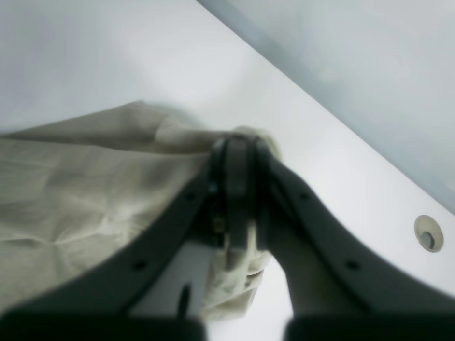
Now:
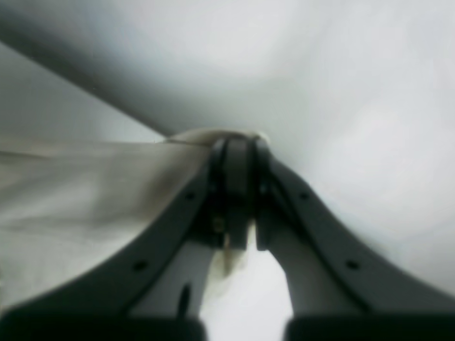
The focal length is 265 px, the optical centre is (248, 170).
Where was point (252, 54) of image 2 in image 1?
out of view
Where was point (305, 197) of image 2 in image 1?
on the gripper
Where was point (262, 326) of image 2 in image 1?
hidden
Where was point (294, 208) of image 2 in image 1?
on the gripper
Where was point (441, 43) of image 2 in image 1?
out of view
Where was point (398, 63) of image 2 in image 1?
out of view
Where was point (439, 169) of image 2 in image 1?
out of view
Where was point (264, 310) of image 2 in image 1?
hidden
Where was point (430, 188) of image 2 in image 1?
out of view
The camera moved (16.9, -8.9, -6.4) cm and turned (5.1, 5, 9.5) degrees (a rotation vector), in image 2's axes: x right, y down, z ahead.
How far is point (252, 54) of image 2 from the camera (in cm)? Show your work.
In image 1: out of view, so can't triangulate
Estimated depth ≈ 50.4 cm
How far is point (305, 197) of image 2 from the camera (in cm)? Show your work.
In image 1: it moves with the camera, so can't triangulate
Estimated depth ≈ 8.4 cm
